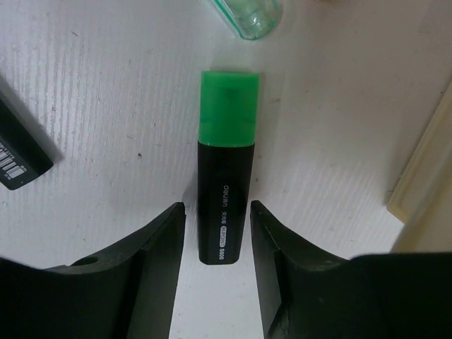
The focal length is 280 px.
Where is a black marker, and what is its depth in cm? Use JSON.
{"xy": [228, 93], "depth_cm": 12.0}
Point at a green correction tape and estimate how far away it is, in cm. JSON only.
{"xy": [253, 18], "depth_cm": 11.4}
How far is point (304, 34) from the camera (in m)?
0.13
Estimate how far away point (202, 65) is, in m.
0.13
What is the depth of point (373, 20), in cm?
12.9
